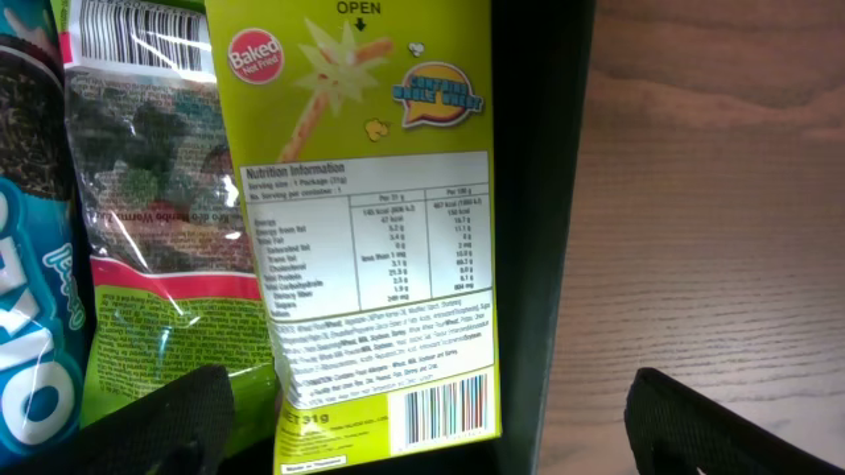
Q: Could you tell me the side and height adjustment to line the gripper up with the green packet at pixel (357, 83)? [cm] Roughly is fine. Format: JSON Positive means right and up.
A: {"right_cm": -2, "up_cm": 6}
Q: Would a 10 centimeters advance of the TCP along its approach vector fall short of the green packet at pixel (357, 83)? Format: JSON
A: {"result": false}
